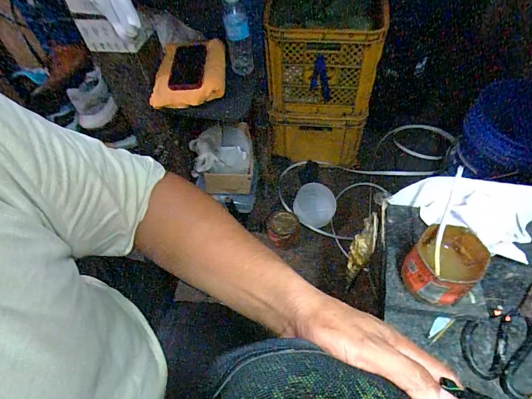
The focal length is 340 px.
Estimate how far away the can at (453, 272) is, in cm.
42.7
